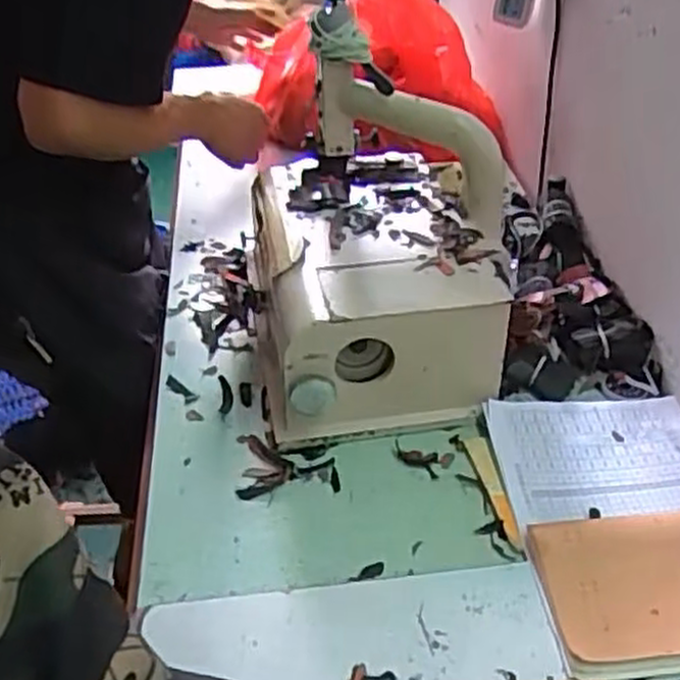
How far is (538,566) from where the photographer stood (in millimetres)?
678

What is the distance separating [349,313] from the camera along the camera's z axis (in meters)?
0.746

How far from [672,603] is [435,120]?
0.514 m

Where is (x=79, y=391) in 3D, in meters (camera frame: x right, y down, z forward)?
(-0.288, 0.058, 0.905)

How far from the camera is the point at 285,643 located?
2.070 feet

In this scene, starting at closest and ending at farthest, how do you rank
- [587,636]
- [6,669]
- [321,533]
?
[6,669] → [587,636] → [321,533]

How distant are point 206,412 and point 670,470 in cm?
47.0

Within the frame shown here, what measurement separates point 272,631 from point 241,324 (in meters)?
0.408

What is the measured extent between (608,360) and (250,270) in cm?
46.3

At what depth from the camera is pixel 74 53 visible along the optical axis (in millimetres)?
915

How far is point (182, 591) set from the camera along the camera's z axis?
26.47 inches

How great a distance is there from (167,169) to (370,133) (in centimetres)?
161.0

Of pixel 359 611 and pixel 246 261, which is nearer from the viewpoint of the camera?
pixel 359 611

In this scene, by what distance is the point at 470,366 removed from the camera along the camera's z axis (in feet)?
2.587

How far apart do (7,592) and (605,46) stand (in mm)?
858

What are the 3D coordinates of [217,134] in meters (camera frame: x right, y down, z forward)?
(-0.135, -0.229, 0.901)

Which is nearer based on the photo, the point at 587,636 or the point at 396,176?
the point at 587,636

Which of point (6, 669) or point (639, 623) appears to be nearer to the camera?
point (6, 669)

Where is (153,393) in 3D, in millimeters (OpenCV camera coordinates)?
(-199, 57, 872)

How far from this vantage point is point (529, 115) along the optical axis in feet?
3.985

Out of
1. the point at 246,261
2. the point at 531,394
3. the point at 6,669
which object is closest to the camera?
the point at 6,669

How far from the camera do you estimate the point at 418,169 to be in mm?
955

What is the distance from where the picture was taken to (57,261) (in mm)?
865
